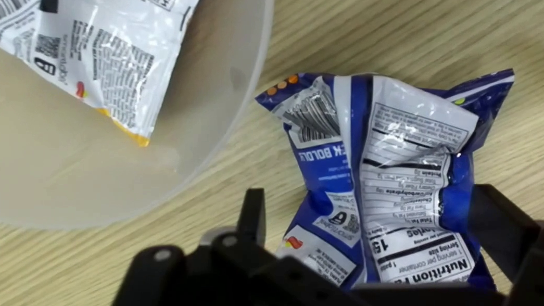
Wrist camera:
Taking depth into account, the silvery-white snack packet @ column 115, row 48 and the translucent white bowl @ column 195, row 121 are 5.8 cm apart.
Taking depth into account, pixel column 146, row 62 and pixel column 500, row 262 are 18.0 cm apart.
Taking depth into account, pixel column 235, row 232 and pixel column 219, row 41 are 13.7 cm apart.
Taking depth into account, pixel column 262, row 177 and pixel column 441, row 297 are 16.6 cm apart.
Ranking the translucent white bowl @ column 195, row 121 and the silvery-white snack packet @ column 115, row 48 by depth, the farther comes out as the translucent white bowl.
